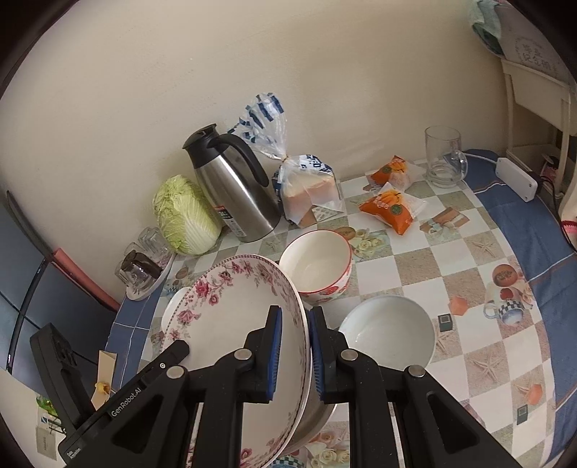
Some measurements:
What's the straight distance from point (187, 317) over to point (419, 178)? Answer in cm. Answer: Straight line: 50.0 cm.
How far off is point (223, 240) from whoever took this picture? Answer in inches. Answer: 22.5 in from the camera.
